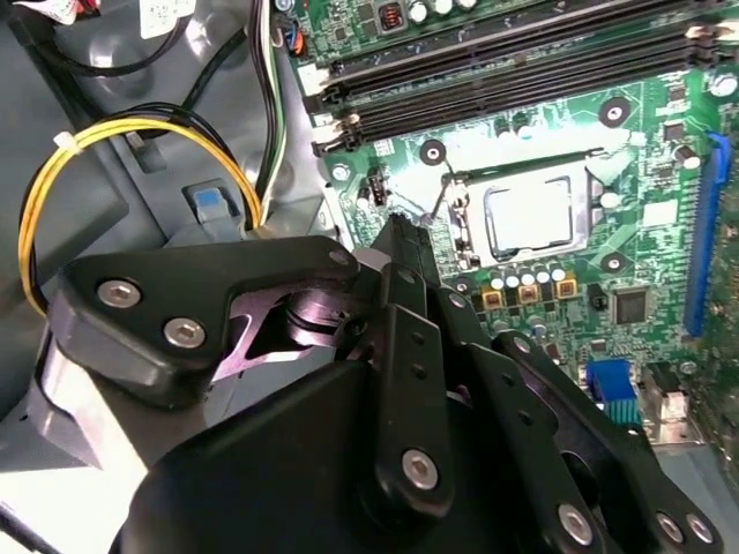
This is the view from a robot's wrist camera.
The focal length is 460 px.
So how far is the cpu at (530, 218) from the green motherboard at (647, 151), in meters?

Approximately 0.055 meters.

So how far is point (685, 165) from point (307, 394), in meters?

Approximately 0.186 meters.

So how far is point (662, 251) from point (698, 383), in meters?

Approximately 0.081 meters.

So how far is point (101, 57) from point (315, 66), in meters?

Approximately 0.104 meters.

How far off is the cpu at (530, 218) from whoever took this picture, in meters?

Approximately 0.211 meters.

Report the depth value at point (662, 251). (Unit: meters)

Approximately 0.219 meters.

